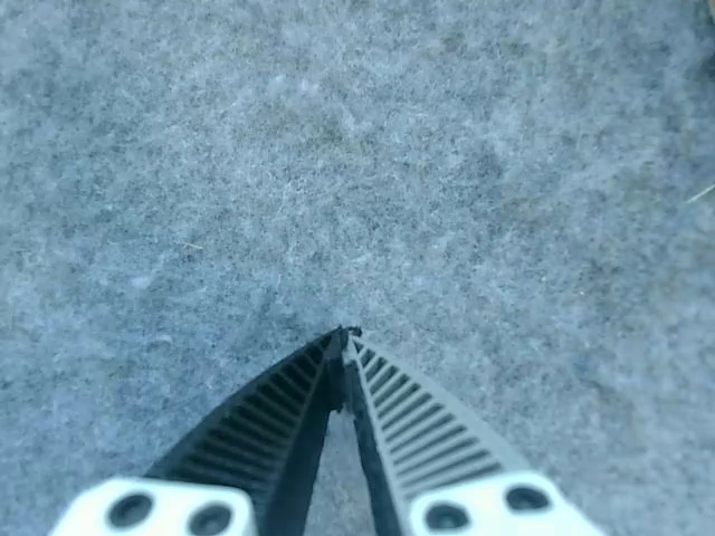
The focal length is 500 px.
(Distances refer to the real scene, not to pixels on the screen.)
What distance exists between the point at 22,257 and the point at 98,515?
0.351 feet

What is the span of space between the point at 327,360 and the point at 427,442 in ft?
0.123

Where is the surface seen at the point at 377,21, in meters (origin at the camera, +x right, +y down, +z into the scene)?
(0.006, -0.070, 0.143)

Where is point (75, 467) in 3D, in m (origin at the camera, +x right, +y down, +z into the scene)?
(-0.077, 0.054, 0.139)

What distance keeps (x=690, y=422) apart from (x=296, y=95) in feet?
0.439

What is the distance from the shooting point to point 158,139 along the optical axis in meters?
0.147

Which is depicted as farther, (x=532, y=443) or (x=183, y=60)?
(x=183, y=60)

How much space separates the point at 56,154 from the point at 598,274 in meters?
0.156

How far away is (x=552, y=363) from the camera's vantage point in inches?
5.09

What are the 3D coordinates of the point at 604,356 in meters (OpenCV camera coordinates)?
(0.063, 0.022, 0.128)

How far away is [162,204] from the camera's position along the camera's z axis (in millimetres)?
144

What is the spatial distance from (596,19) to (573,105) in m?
0.025

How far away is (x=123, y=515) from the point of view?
0.071 m

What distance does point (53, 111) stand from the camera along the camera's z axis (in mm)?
151

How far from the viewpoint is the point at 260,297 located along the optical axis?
13.9 cm

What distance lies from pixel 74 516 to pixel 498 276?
0.104 meters

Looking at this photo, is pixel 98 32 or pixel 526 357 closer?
pixel 526 357

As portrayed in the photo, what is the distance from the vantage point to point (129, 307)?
0.142m

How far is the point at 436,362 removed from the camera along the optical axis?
132mm

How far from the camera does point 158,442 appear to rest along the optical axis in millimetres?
138
